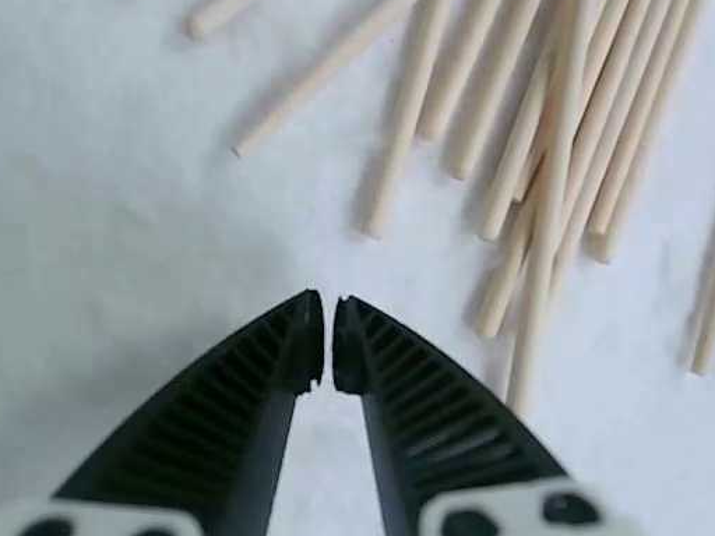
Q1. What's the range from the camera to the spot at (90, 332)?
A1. Roughly 139 mm from the viewpoint.

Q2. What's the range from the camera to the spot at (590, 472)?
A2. Roughly 183 mm from the viewpoint.

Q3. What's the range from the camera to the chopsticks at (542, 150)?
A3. Roughly 170 mm from the viewpoint.

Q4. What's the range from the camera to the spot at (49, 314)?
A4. Roughly 136 mm from the viewpoint.

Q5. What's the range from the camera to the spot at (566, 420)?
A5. Roughly 181 mm from the viewpoint.

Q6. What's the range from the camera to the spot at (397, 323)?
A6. Roughly 122 mm from the viewpoint.

